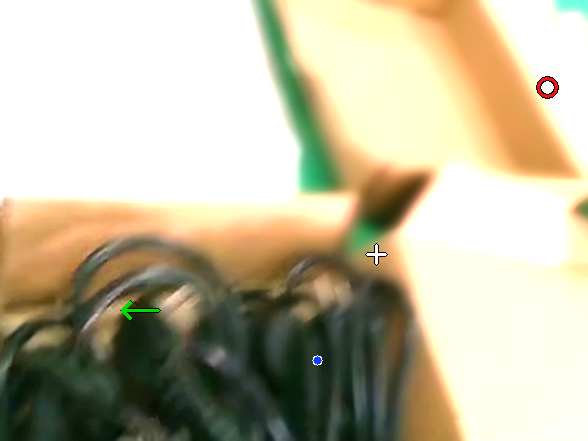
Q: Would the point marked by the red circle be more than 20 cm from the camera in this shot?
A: Yes
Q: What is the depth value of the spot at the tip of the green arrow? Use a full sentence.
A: The distance between the lens and the spot at the tip of the green arrow is 30.2 cm.
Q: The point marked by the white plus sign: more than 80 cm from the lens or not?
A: No
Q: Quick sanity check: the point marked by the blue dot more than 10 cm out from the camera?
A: Yes
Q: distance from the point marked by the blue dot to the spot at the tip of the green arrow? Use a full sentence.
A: The actual distance between the point marked by the blue dot and the spot at the tip of the green arrow is close to 9.2 cm.
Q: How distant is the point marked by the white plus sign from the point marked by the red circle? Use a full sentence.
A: The Euclidean distance from the point marked by the red circle to the point marked by the white plus sign measures 26.9 cm.
